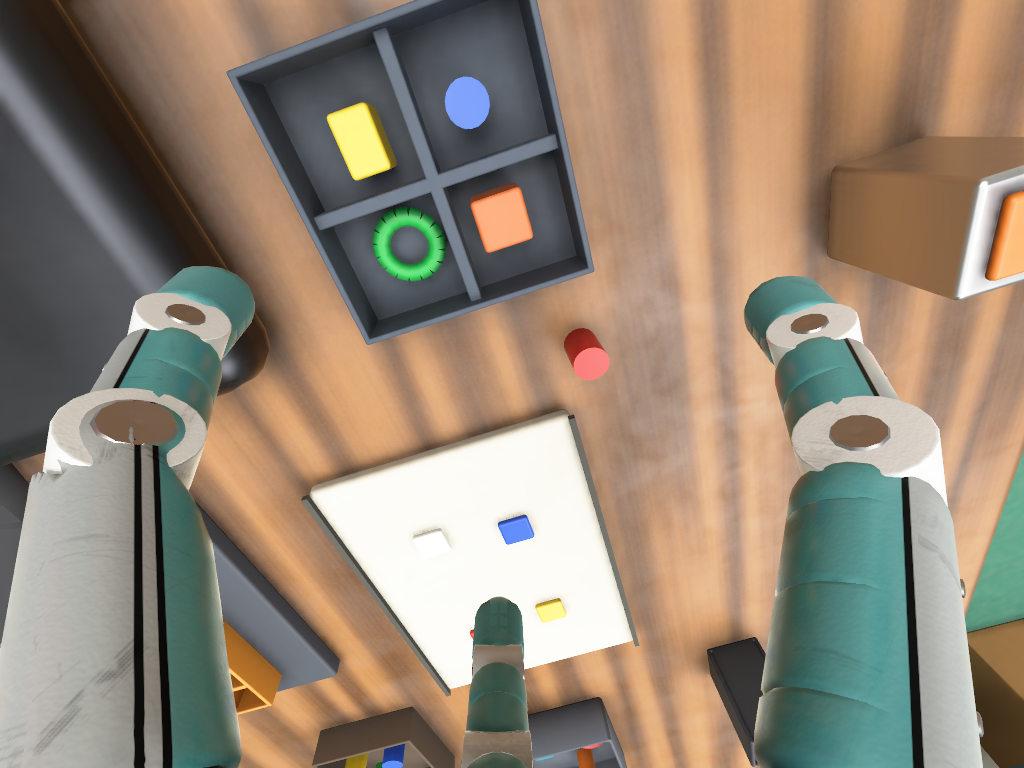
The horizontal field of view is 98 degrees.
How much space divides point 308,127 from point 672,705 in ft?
2.02

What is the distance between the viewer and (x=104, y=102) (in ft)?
0.57

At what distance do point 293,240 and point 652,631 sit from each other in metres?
0.44

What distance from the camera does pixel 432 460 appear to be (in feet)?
0.95

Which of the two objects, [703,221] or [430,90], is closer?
[430,90]

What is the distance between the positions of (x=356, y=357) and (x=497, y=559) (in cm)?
18.5

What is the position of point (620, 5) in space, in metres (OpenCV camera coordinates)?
(0.047, -0.164, 0.195)

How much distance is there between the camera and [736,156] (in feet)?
0.75

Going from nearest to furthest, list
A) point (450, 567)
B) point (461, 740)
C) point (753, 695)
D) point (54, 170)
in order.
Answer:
1. point (54, 170)
2. point (450, 567)
3. point (753, 695)
4. point (461, 740)

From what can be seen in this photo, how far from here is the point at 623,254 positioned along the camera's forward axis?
0.811 ft

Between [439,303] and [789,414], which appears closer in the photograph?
[789,414]

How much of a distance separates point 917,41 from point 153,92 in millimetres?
347

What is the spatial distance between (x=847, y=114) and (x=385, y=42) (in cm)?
22.1

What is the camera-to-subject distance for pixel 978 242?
0.18 meters

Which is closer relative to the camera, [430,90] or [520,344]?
[430,90]

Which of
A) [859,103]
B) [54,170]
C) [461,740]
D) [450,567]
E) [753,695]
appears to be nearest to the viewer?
[54,170]

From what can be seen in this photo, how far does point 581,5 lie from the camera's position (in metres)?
0.19

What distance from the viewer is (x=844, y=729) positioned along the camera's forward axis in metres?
0.04

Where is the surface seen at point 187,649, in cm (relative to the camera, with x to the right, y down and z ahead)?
(-3.5, 2.8, 4.8)

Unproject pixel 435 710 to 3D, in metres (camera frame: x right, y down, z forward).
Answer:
(-0.078, 0.332, 0.457)

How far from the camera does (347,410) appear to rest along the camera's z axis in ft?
0.92

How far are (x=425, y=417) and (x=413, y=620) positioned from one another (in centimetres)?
19.0

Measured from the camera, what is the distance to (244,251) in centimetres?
22.9
